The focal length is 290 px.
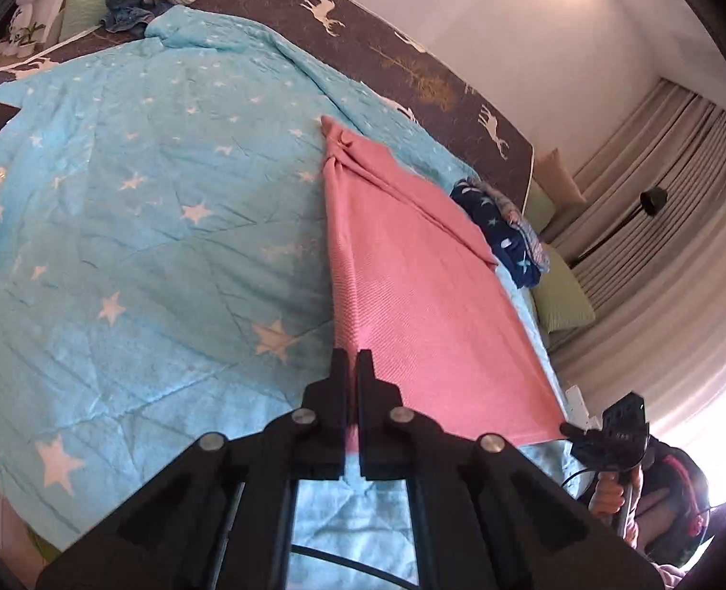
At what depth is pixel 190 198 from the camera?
20.4 centimetres

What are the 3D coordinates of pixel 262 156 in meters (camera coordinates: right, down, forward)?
(-0.113, -0.156, 0.291)

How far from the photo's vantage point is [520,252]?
622 millimetres

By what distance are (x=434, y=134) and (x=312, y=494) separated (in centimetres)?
120.3

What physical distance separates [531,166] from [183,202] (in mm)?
1650

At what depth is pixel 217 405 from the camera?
0.124 meters

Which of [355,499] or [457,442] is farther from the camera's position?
[355,499]

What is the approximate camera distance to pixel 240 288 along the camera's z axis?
175mm

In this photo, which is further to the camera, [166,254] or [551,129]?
[551,129]

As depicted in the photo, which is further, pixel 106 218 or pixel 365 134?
pixel 365 134

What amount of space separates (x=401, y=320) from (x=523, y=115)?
1679mm

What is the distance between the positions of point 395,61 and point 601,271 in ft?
4.648

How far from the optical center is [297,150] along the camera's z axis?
0.343 meters

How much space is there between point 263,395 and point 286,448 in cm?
8.3

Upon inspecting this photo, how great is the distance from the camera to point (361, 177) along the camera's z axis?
1.239ft

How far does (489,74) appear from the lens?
109.9 centimetres

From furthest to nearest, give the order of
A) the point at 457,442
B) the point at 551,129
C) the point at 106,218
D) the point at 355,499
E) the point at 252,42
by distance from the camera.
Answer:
1. the point at 551,129
2. the point at 252,42
3. the point at 106,218
4. the point at 355,499
5. the point at 457,442

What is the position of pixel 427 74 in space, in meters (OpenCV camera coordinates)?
(0.297, -0.970, 1.010)

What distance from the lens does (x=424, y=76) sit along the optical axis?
1.004m

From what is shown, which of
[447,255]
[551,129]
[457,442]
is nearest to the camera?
[457,442]

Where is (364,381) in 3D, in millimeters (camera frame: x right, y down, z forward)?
(1, 30, 100)

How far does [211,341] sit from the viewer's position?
0.143m

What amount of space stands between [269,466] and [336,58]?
1.196 meters
